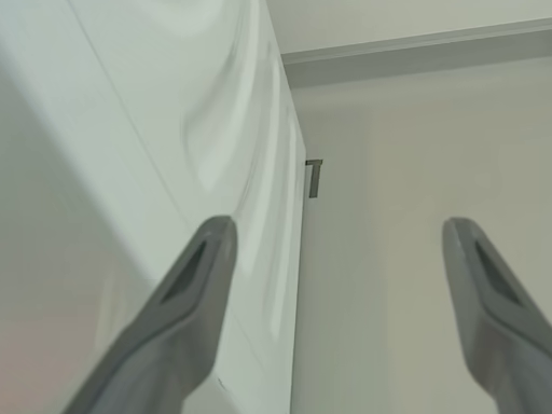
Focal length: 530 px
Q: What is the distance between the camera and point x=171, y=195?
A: Point x=171, y=195 sits about 313 mm away.
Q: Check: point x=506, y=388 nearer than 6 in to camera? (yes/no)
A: Yes.
